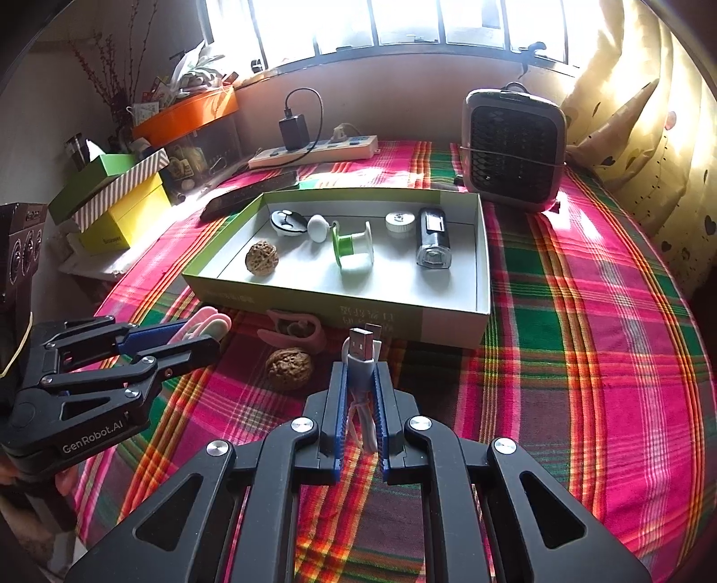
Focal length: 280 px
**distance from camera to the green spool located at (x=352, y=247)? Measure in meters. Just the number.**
0.217

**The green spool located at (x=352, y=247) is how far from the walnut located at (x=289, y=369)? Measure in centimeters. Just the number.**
11.1

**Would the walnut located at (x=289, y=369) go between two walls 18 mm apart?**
Nope

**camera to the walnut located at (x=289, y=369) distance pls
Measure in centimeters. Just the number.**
14.9

